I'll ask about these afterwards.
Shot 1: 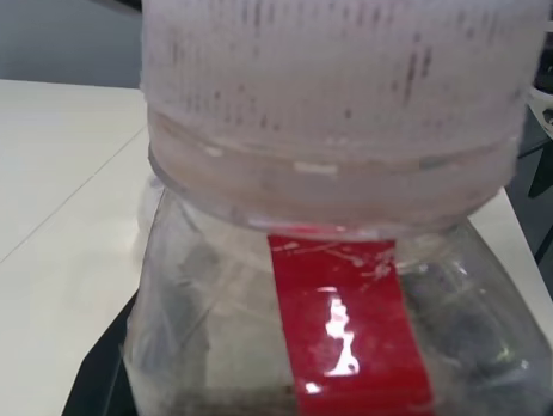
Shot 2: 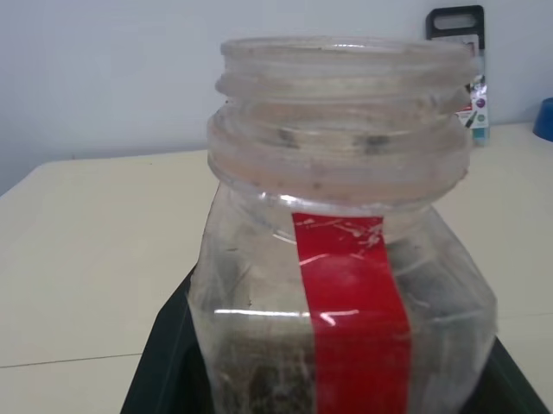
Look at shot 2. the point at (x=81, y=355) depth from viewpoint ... 25 cm
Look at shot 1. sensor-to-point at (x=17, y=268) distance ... 35 cm
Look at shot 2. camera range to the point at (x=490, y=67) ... 59 cm
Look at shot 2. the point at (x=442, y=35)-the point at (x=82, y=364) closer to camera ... the point at (x=82, y=364)
